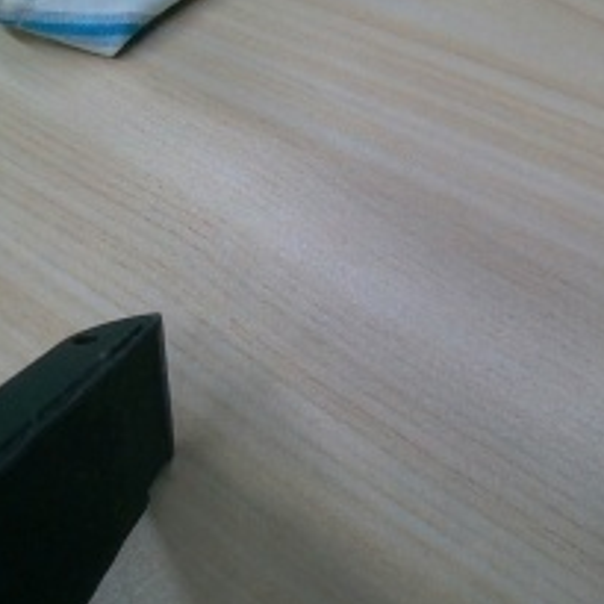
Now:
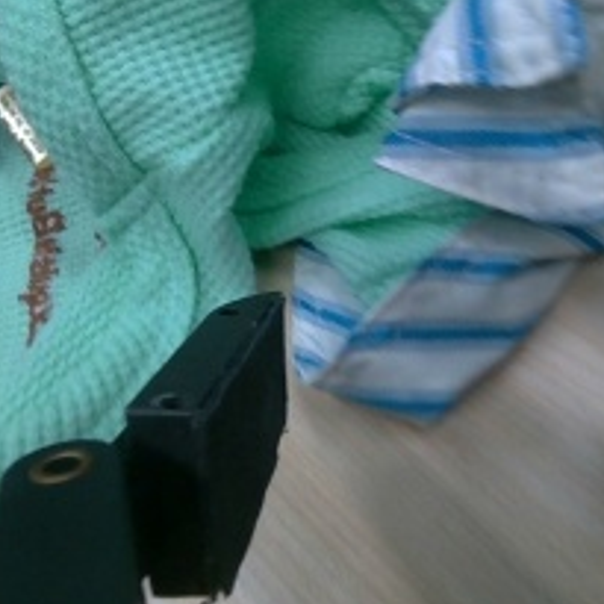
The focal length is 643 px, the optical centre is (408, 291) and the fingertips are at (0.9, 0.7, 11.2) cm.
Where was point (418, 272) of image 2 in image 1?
out of view
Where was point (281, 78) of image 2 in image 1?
out of view
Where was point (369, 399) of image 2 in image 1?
[51, 24]
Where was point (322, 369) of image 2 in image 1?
out of view
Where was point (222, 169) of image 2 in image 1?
out of view
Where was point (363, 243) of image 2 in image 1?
out of view
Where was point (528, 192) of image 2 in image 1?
out of view
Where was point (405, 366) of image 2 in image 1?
out of view
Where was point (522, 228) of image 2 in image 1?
out of view
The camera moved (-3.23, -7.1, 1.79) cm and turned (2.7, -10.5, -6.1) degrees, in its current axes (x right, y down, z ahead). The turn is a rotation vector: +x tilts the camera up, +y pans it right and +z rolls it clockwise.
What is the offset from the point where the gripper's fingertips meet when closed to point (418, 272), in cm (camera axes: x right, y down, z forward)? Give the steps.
Match in image 1: out of view, so can't triangulate
Depth by eye ≈ 12.4 cm
Right of the camera = (x − centre x) × depth / focal length = (418 − 408) × 12.4 / 643 = 0.2 cm
Down from the camera = (y − centre y) × depth / focal length = (272 − 291) × 12.4 / 643 = -0.4 cm
Offset = (right, down, depth) − fingertips = (0.2, -0.4, 12.4) − (0.9, 0.7, 11.2) = (-0.7, -1.1, 1.2) cm
Would the fingertips close on that exact spot? maybe
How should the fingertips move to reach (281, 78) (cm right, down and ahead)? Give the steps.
Match in image 1: out of view, so can't triangulate
Depth by eye ≈ 14.7 cm
Right of the camera = (x − centre x) × depth / focal length = (281 − 408) × 14.7 / 643 = -2.9 cm
Down from the camera = (y − centre y) × depth / focal length = (78 − 291) × 14.7 / 643 = -4.9 cm
Offset = (right, down, depth) − fingertips = (-2.9, -4.9, 14.7) − (0.9, 0.7, 11.2) = (-3.8, -5.6, 3.5) cm
Would the fingertips close on that exact spot? no
